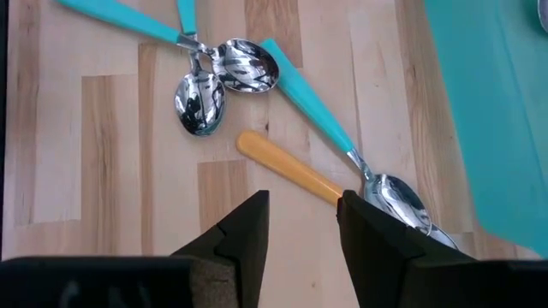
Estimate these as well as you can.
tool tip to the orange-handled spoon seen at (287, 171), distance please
10.5 centimeters
